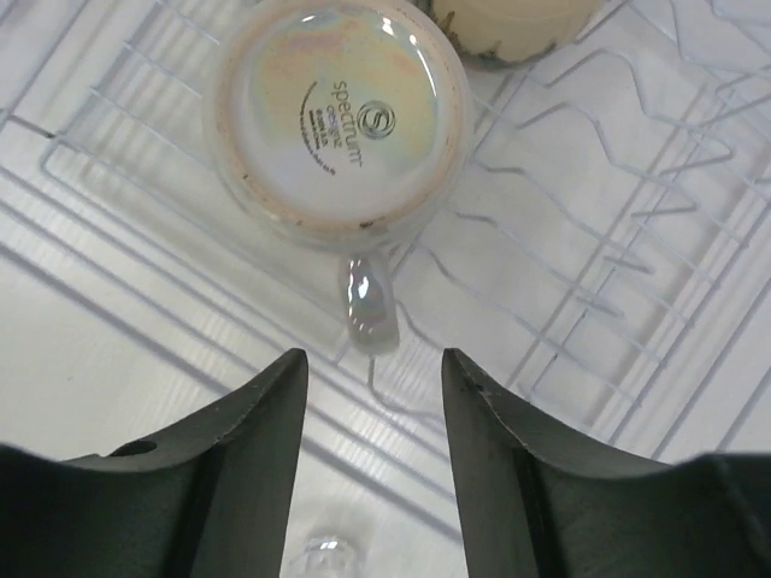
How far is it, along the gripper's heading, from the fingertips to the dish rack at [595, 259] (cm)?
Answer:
13.0 cm.
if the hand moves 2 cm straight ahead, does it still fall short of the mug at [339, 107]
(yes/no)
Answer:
Yes.
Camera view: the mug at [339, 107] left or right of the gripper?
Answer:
Left.
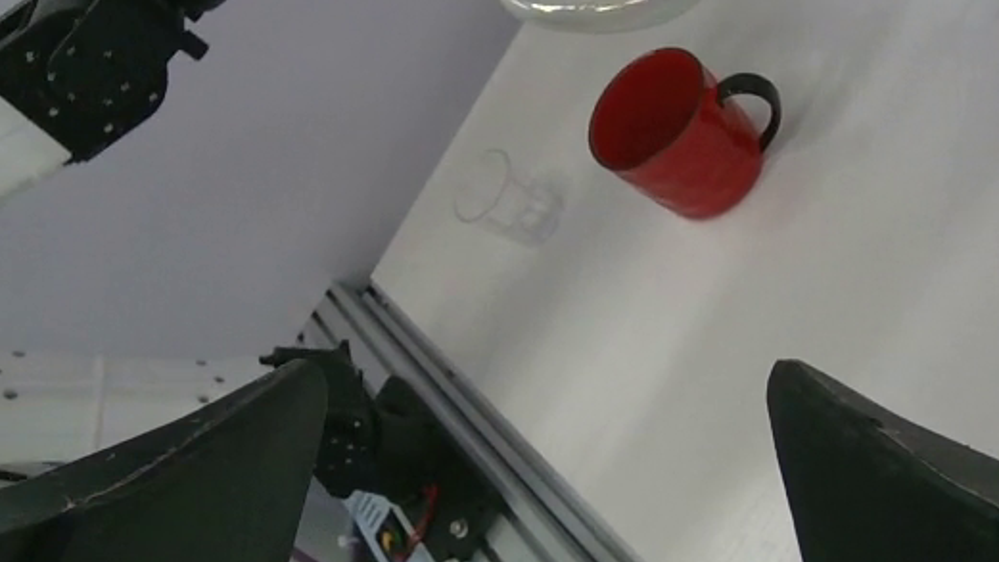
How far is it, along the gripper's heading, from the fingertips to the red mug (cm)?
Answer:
26.8 cm.
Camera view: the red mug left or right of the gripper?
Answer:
Right.
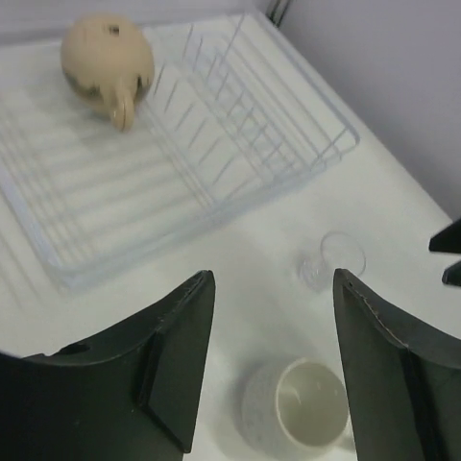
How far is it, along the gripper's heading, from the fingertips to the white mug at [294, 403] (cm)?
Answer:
3.0 cm.
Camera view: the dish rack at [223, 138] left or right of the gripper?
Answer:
Left.
